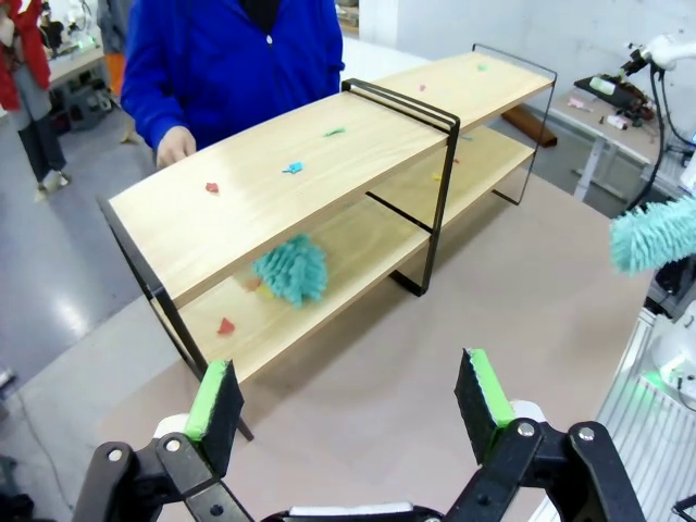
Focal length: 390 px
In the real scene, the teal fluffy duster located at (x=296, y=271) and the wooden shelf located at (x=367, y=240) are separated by 15 centimetres, point to point.
